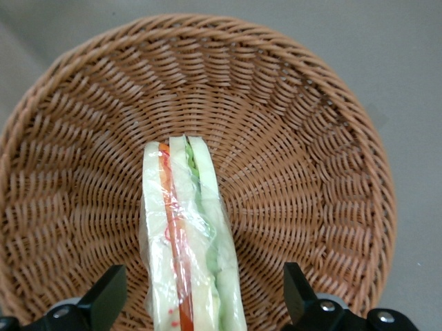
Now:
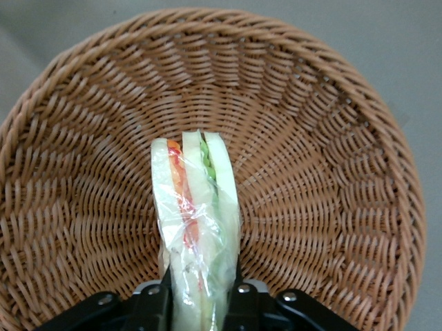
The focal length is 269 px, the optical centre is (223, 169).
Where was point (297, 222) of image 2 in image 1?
[282, 214]
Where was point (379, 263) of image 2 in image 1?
[355, 251]
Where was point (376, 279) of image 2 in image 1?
[352, 266]
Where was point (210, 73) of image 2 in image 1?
[203, 74]
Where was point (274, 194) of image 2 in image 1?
[261, 188]
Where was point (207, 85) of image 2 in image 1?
[200, 85]
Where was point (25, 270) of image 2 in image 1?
[28, 255]
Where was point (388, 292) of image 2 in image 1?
[362, 276]
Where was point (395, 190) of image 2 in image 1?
[370, 185]
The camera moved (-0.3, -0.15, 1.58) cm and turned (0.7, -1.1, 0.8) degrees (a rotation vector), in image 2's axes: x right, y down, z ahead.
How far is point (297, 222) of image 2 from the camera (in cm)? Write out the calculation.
Same point in image 1: (282, 214)
Lens distortion: small
Without the rotation = (282, 214) rotated by (-0.7, 1.1, -0.8) degrees = (288, 217)
Disparity in x = 288 - 297 = -9 px, too small to triangulate
Depth by eye ~ 21.8 cm
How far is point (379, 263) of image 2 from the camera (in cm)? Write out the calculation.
Same point in image 1: (355, 251)
Lens distortion: small
Without the rotation = (355, 251) rotated by (-0.7, 1.1, -0.8) degrees = (363, 254)
Disparity in x = 363 - 379 = -16 px
Pixels from centre = 363 - 223 = 140 px
Depth = (focal length * move right - pixels from centre * move ahead) / disparity = (269 * (-0.3) - 140 * 1.58) / (-16) = (-80.7 - 221.2) / (-16) = -301.9 / (-16) = 18.9 cm
